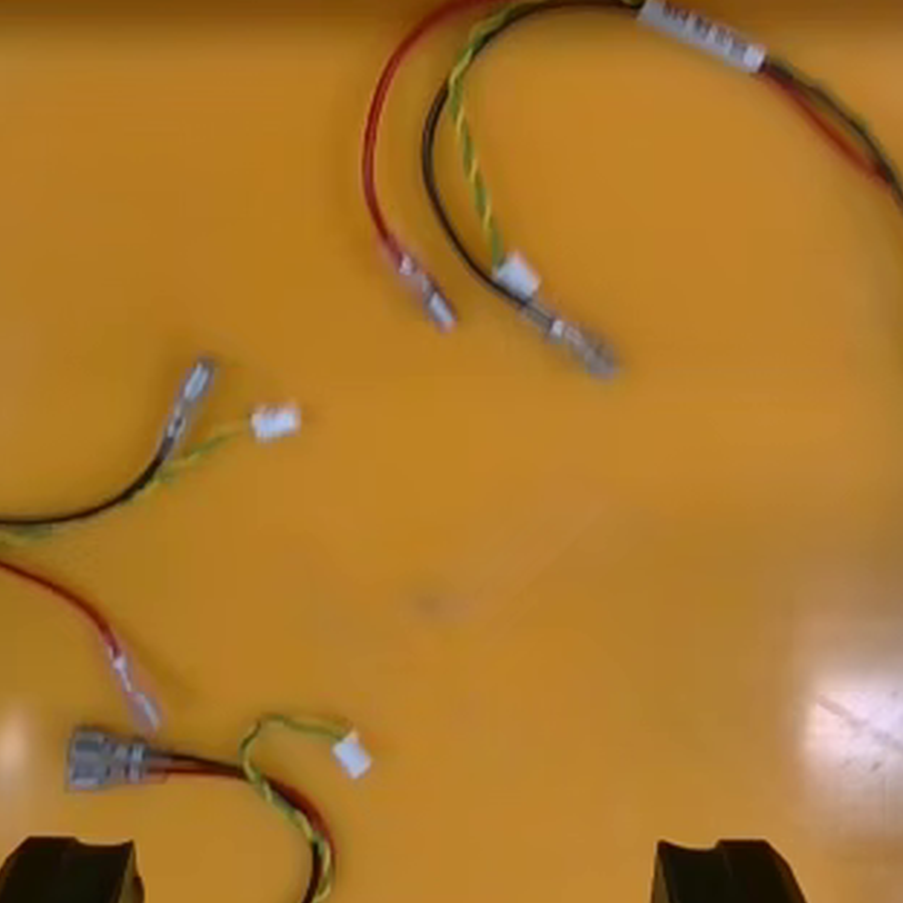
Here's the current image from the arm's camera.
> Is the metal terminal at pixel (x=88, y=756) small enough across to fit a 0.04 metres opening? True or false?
true
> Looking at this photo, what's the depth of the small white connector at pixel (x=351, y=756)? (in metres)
roughly 0.248 metres
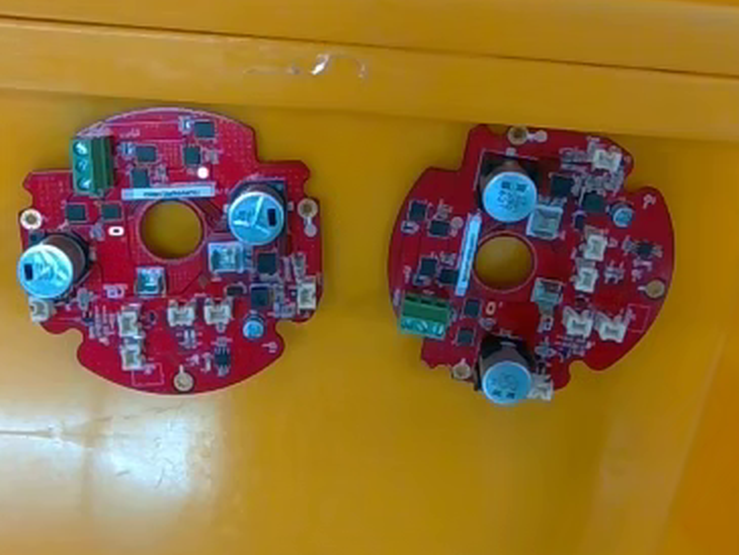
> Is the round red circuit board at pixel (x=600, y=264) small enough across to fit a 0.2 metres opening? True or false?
true
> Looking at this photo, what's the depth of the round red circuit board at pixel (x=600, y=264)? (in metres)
roughly 0.253 metres
